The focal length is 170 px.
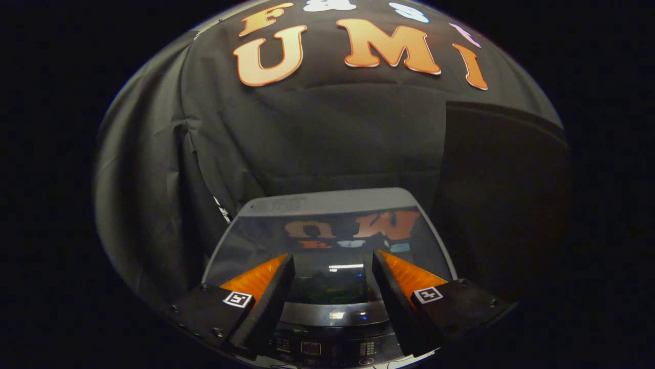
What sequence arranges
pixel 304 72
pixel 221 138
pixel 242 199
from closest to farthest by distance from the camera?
1. pixel 304 72
2. pixel 221 138
3. pixel 242 199

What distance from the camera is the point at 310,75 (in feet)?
1.500

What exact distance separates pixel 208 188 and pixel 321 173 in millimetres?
577

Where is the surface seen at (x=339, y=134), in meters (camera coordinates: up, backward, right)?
(0.220, -0.577, 0.027)

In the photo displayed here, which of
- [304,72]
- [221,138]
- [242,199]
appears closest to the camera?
[304,72]

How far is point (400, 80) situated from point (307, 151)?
486mm

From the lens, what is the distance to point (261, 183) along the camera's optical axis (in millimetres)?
722

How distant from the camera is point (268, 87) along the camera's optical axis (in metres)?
0.486

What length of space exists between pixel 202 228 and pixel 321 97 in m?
0.813

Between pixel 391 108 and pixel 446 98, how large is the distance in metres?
0.268

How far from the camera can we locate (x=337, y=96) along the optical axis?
501 mm

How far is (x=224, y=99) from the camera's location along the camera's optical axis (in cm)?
50.4

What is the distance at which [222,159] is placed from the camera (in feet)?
2.083

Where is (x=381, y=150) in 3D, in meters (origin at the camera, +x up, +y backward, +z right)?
(0.155, -0.595, 0.189)

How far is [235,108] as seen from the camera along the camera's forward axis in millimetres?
531

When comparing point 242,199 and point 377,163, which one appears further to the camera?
point 242,199

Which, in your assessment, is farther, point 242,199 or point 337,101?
point 242,199

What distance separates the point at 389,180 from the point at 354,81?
0.466 meters

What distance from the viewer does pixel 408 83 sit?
440 millimetres

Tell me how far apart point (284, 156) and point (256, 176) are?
0.190 metres

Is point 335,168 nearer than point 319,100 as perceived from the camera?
No

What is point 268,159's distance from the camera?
647 mm

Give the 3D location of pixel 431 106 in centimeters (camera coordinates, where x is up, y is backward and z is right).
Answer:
(35.5, -47.6, 38.3)
